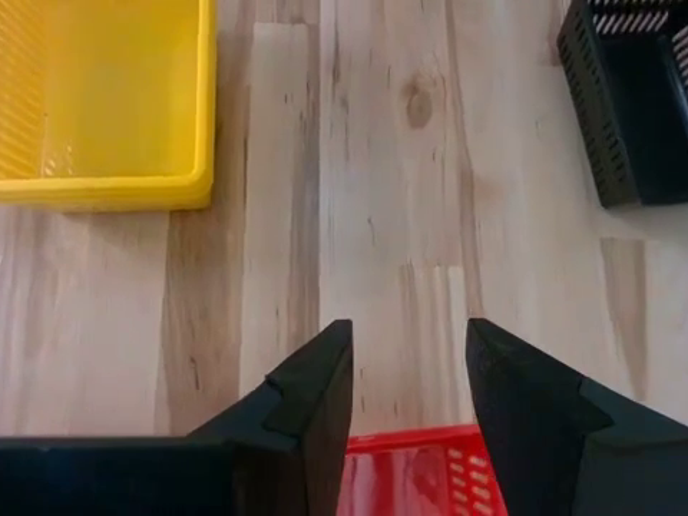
Operator: Suppose a robot drags the yellow basket seen at <72, 129> a little to the left. Relative to the image, is that toward the centre or away from the centre?
A: toward the centre B: away from the centre
Robot: B
Operator: If a hand at the photo's centre retreats from the yellow basket seen at <72, 129>, does it go right or left?
A: right B: left
Robot: A
